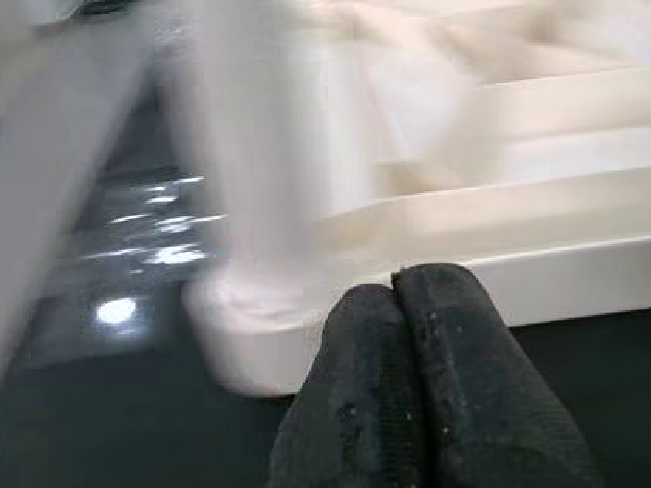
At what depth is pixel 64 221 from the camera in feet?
1.136

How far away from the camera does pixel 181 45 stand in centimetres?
16.8

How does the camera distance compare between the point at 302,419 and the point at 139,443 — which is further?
the point at 139,443

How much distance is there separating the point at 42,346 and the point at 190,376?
0.222 feet

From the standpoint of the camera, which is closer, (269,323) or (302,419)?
(302,419)

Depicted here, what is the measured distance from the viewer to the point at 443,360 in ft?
0.231

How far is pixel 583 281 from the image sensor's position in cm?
21.3

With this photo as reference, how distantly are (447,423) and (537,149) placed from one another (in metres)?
0.311

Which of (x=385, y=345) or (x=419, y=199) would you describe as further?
(x=419, y=199)

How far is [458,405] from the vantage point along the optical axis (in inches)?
2.54

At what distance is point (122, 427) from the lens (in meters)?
0.223

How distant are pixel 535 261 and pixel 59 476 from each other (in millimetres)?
170

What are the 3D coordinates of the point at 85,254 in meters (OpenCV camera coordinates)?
(-0.116, 0.005, 0.315)

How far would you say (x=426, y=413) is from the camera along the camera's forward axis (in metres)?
0.067

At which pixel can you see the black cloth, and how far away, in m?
(152,213), 0.339 m

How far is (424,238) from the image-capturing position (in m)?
0.246

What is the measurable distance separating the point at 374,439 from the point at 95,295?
24.8 centimetres

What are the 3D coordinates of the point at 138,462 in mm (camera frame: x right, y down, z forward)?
(-60, 71, 210)
